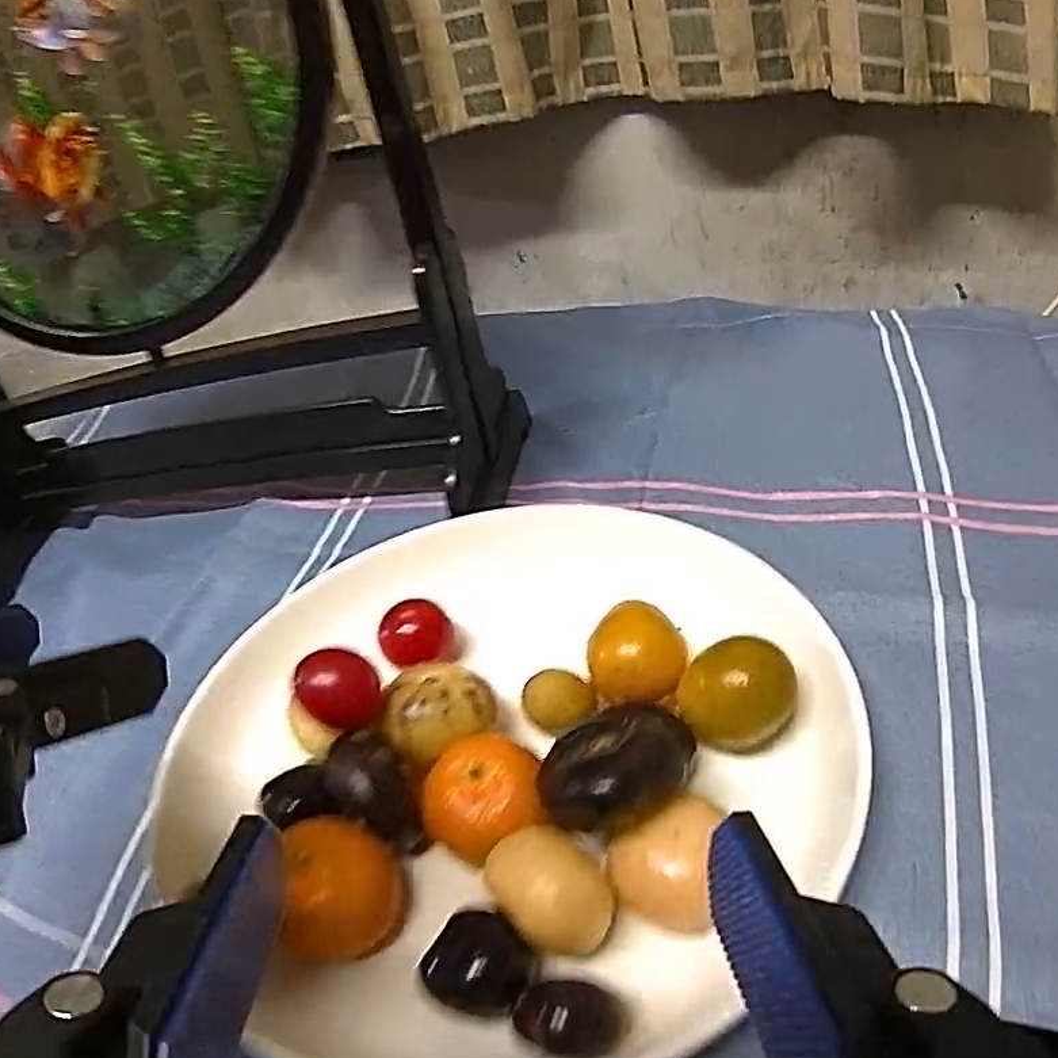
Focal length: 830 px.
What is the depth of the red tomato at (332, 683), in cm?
28.9
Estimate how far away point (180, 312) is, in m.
0.393
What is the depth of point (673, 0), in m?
0.648
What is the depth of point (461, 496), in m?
0.385
